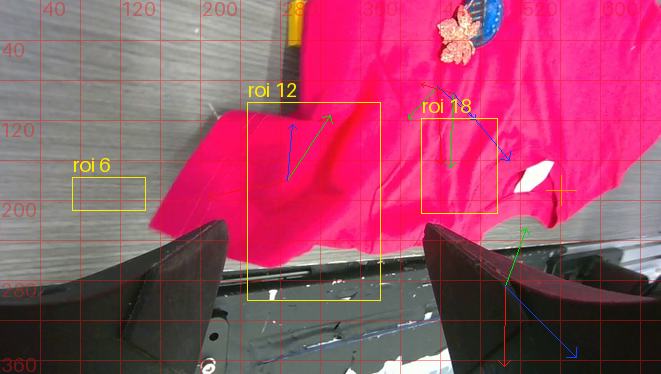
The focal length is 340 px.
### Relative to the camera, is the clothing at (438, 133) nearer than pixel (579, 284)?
No

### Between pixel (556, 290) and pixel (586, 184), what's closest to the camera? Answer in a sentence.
Of the two, pixel (556, 290) and pixel (586, 184), the one nearest the camera is pixel (556, 290).

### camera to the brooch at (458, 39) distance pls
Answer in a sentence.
The brooch at (458, 39) sits 26.4 centimeters from the camera.

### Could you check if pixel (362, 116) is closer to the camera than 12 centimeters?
No

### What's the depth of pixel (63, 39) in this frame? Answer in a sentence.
Relative to the camera, pixel (63, 39) sits at a depth of 16.1 centimeters.

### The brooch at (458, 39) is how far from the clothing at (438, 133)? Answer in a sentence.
In the real scene, the clothing at (438, 133) and the brooch at (458, 39) are separated by 7.4 centimeters, point to point.

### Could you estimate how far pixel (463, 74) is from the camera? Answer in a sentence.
In camera coordinates, pixel (463, 74) has a depth of 27.9 centimeters.

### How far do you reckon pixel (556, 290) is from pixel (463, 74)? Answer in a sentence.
The distance from pixel (556, 290) to pixel (463, 74) is 24.6 centimeters.

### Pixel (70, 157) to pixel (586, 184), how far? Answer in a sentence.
A string stretched from pixel (70, 157) to pixel (586, 184) would measure 52.7 centimeters.

